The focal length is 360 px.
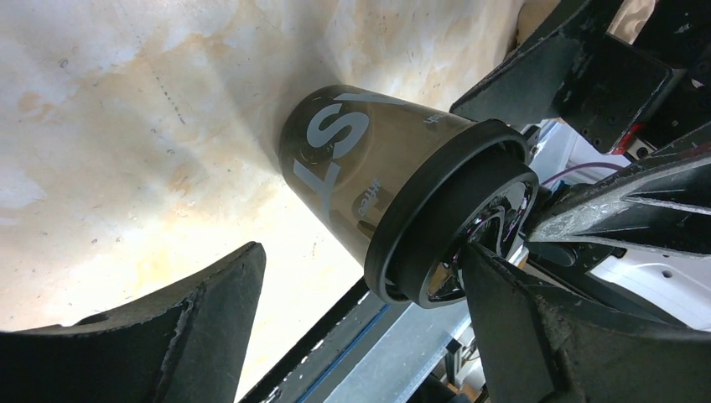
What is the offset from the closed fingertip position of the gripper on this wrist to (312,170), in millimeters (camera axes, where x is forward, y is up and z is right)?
(17, 34, -23)

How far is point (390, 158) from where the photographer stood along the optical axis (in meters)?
0.140

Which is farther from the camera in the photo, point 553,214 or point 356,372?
point 356,372

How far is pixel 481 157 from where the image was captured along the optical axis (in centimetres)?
13.3

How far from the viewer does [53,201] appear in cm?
13.1

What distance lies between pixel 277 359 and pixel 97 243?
8.06 inches

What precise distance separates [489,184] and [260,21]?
115 mm

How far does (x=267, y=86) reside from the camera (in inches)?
6.69

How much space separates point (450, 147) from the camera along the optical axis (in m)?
0.130

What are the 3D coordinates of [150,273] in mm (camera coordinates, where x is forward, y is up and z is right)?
(176, -35, -104)

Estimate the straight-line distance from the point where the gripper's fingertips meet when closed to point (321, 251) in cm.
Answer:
13.1

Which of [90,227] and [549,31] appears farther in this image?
[549,31]

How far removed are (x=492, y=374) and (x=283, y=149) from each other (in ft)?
0.450

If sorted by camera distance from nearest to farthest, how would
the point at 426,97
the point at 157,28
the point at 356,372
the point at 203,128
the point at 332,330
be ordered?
the point at 157,28, the point at 203,128, the point at 426,97, the point at 332,330, the point at 356,372

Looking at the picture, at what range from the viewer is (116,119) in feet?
0.435

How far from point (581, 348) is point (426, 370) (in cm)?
80.1

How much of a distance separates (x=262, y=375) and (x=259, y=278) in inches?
8.24

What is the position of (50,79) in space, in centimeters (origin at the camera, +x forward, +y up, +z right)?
(11.4, 3.9, -9.9)

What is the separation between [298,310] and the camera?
11.62 inches

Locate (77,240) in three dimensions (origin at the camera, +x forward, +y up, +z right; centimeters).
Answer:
(14.4, -1.6, -11.4)

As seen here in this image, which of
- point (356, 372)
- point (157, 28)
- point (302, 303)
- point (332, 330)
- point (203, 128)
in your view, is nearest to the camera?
point (157, 28)

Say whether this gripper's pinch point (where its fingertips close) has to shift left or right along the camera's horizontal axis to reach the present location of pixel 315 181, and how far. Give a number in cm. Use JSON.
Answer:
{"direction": "left", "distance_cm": 2.1}

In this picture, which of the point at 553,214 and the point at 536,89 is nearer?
the point at 553,214

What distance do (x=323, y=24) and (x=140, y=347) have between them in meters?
0.157

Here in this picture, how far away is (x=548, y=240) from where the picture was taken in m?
0.145

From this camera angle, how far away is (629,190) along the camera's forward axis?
0.436 feet

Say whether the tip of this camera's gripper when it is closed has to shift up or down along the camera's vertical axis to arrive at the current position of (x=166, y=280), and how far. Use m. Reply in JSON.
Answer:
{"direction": "down", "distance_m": 0.021}
